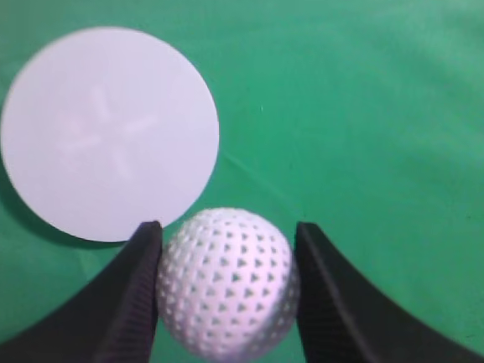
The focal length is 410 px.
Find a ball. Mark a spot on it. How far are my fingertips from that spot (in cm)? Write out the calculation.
Where the fingertips would meet: pixel (232, 255), depth ~ 12.0 cm
Ball: pixel (228, 282), depth ~ 9.5 cm
Ahead = object depth - fingertip depth = 9.5 - 12.0 = -2.5 cm
Right of the fingertips ~ -0.1 cm
Down from the fingertips ~ -0.1 cm
Straight-line distance = sqrt(ahead**2 + right**2 + down**2) = sqrt((-2.5)**2 + (-0.1)**2 + (-0.1)**2) = 2.5 cm
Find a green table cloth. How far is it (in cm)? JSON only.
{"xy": [358, 111], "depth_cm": 24.4}
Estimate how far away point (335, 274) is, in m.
0.089
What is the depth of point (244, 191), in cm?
25.1
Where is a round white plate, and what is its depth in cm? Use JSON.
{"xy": [108, 132], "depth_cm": 25.3}
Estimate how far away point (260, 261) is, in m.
0.099
